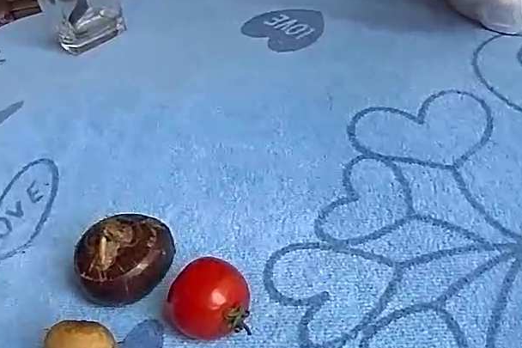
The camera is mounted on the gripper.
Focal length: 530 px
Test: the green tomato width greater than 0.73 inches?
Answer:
not in this picture
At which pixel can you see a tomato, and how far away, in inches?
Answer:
(208, 297), 6.9 inches
